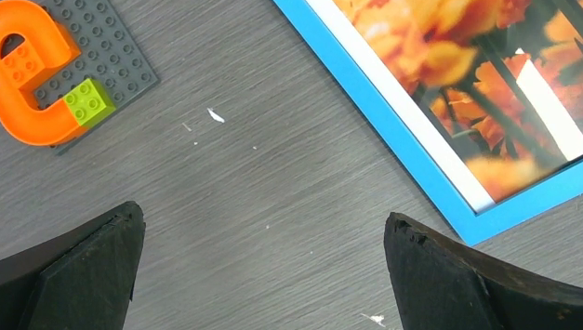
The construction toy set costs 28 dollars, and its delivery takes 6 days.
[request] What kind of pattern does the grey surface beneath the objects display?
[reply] A streaked wood-grain pattern
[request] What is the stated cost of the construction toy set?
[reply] The construction toy set costs 28 dollars.
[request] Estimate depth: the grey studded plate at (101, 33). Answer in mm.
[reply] 370 millimeters
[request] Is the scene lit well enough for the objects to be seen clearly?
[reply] Yes, the scene is lit well enough for the objects to be seen clearly.
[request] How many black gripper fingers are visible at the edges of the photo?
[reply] Two black gripper fingers are visible.
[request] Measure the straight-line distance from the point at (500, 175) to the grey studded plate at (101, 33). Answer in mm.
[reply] 378 millimeters
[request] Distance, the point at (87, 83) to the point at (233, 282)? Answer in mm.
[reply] 224 millimeters
